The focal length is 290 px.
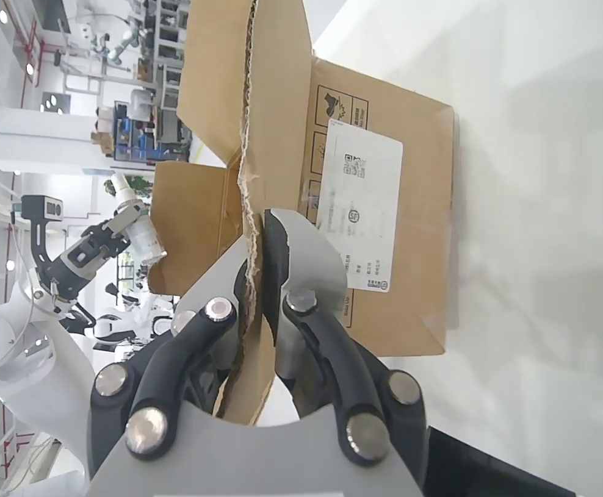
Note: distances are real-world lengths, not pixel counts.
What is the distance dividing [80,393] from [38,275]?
186 mm

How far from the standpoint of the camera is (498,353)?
28.0 cm

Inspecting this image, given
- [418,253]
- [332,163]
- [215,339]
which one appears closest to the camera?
[215,339]

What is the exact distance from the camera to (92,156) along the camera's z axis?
4.67m

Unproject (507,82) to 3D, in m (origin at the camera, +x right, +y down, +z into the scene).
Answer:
(0.180, -0.145, 0.257)

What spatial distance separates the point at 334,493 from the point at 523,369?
283 mm

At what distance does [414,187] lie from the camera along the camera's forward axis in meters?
0.26

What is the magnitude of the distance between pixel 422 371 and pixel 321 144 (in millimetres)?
281

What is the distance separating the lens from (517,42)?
0.24m

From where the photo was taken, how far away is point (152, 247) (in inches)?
15.59

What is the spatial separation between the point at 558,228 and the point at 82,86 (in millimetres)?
7075

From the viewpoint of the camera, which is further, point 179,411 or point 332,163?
point 332,163

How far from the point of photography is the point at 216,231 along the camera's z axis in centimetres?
45.4

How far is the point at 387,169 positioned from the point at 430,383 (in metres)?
0.24

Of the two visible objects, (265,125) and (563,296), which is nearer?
(265,125)

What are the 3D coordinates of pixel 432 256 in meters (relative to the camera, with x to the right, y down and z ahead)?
(0.114, 0.008, 0.273)

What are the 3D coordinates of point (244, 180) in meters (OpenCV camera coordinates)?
(-0.024, -0.028, 0.117)

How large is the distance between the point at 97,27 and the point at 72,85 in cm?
118.1

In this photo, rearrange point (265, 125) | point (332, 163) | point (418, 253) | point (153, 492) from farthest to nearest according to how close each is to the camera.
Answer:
point (418, 253) > point (332, 163) > point (265, 125) > point (153, 492)

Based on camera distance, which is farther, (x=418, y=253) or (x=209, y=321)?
(x=418, y=253)

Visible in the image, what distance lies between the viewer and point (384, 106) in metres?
0.24

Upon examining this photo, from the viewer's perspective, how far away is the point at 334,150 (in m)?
0.23

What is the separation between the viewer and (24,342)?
13.05 inches
